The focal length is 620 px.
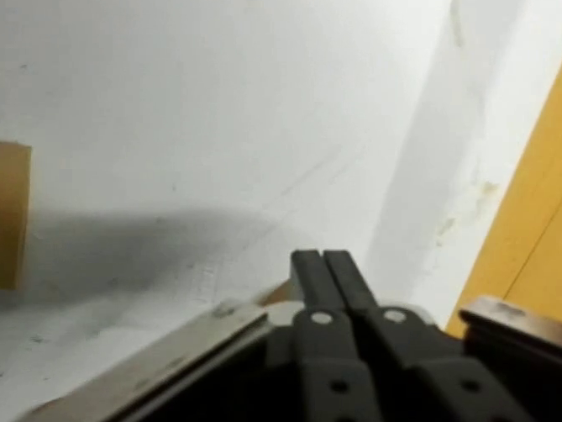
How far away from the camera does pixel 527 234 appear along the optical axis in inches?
17.82

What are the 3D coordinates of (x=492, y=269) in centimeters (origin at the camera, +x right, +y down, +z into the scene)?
(15.1, 4.3, 46.1)

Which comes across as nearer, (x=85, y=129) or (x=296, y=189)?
(x=85, y=129)

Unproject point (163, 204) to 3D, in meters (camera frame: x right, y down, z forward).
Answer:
(-0.039, -0.002, 0.202)

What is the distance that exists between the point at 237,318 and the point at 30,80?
3.93 inches

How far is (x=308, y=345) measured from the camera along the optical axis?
113 mm

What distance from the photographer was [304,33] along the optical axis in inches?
7.29

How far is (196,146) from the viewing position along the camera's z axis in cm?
19.5

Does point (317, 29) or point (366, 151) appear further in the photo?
point (366, 151)

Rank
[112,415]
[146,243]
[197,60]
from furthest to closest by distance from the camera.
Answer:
[146,243], [197,60], [112,415]

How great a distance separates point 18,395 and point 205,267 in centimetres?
9.0

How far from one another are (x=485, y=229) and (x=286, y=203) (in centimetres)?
7.6

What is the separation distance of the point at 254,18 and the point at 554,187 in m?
0.322

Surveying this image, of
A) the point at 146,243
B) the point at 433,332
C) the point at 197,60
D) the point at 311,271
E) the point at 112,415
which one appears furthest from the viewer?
the point at 146,243

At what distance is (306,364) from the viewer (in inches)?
4.07

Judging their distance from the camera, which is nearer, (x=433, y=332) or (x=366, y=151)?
(x=433, y=332)

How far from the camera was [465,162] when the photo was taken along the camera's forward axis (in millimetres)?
219

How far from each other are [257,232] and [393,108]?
6.1 cm

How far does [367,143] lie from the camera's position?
0.208 meters

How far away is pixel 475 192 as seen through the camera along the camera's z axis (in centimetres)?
22.5

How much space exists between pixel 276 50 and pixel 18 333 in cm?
13.3

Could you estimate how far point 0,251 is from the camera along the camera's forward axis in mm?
183

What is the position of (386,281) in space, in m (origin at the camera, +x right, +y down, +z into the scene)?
(0.039, 0.027, 0.239)
